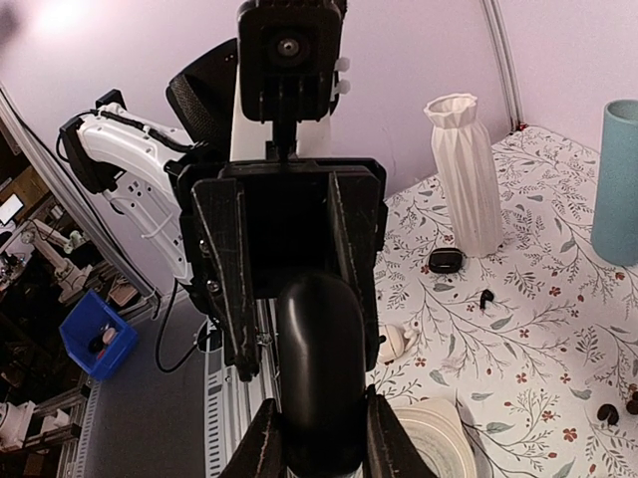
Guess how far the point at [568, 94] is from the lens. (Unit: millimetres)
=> Its depth is about 527 millimetres.
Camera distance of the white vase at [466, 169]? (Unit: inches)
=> Roughly 15.7 inches.
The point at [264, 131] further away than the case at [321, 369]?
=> yes
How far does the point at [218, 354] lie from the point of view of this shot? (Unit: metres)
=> Its depth is about 0.570 metres.
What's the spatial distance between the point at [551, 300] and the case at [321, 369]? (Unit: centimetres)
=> It comes to 43.3 centimetres.
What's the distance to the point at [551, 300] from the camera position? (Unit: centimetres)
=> 37.7 centimetres or so.
